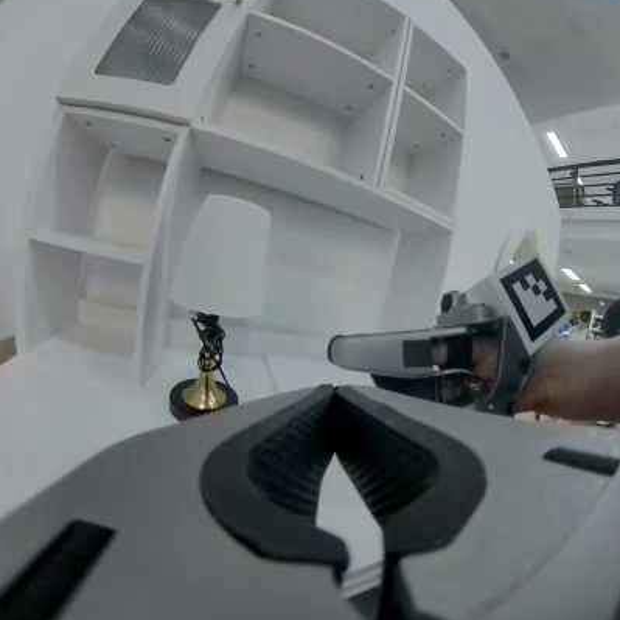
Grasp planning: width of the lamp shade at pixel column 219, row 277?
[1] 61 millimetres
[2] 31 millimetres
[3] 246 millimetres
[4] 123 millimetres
4

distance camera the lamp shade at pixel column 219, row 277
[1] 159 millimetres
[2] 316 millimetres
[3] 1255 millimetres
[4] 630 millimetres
2

